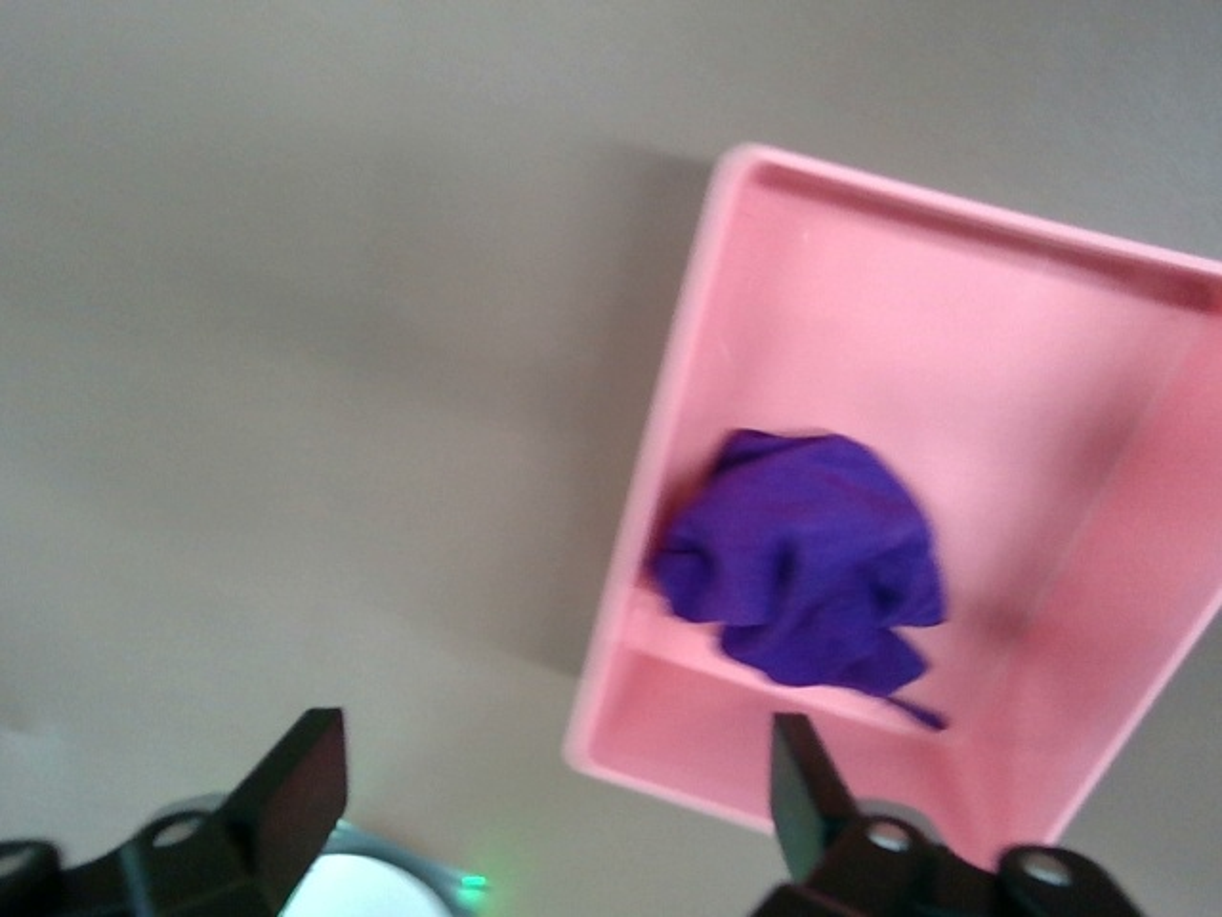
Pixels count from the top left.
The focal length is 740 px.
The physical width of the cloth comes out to 13.8 cm.
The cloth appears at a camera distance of 36.1 cm.
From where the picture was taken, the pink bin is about 36.4 cm away.
